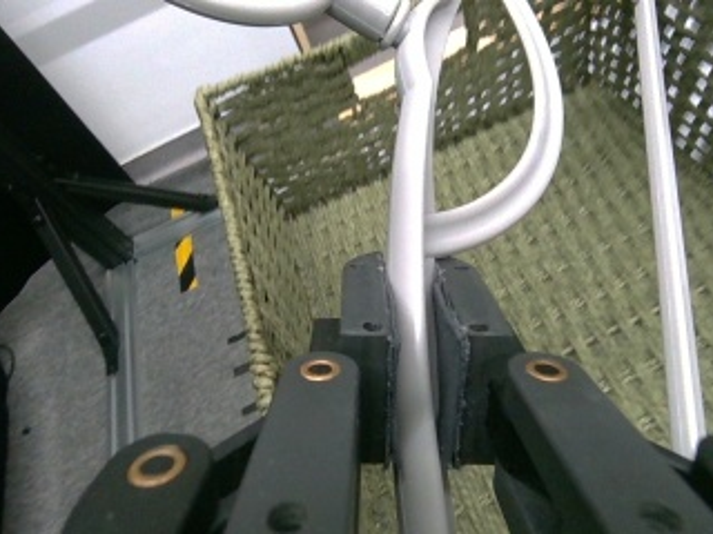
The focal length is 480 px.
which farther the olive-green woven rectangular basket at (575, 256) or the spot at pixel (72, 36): spot at pixel (72, 36)
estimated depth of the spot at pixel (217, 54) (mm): 1263
